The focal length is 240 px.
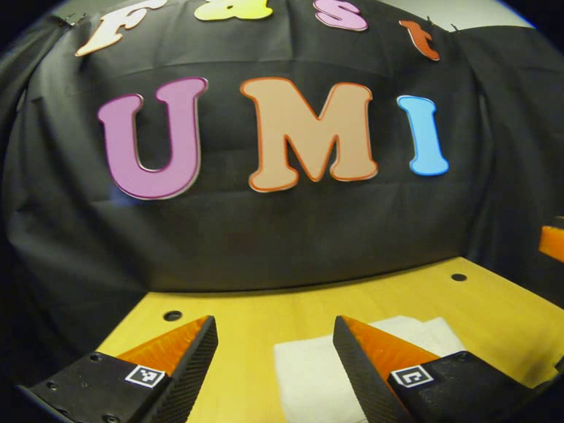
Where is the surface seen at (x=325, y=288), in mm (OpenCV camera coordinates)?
(123, 244, 613)

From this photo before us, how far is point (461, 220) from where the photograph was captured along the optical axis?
65.1 cm

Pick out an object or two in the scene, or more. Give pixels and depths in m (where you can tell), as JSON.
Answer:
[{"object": "wooden table", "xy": [492, 310]}, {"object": "white trousers", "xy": [317, 383], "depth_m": 0.277}]

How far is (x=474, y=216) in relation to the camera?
0.667 meters

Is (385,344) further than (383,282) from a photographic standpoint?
No

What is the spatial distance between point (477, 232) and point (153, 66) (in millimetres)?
1224

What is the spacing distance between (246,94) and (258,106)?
45 millimetres

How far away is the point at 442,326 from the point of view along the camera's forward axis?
1.160 feet

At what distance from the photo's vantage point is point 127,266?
1.826ft

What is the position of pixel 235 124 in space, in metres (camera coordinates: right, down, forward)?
(-0.102, -0.220, 0.477)

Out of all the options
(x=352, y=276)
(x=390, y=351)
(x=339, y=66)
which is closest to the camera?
(x=390, y=351)

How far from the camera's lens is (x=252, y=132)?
19.23 inches

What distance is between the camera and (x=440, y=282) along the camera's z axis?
0.531 meters

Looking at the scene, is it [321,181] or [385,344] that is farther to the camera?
[321,181]

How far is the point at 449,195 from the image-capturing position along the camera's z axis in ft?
2.021

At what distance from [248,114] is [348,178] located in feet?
0.948

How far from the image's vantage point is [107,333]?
0.528m

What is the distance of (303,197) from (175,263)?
0.392 meters
